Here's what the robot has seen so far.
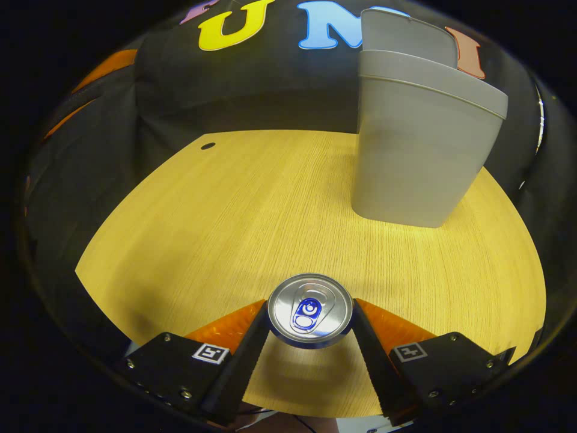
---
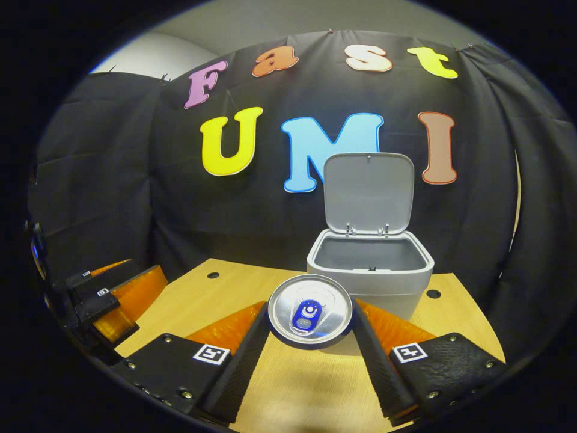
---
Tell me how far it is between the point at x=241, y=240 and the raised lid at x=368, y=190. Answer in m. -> That's roughly 0.557 m.
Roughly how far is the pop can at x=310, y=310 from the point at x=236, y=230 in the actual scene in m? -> 0.669 m
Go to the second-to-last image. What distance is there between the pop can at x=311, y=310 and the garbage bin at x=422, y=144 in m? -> About 0.222 m.
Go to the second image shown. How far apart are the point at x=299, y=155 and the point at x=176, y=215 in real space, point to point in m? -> Around 0.651 m.
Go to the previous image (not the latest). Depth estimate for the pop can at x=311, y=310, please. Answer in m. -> Depth: 0.117 m.
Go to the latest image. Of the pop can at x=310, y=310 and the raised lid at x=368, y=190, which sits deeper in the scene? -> Farther: the raised lid
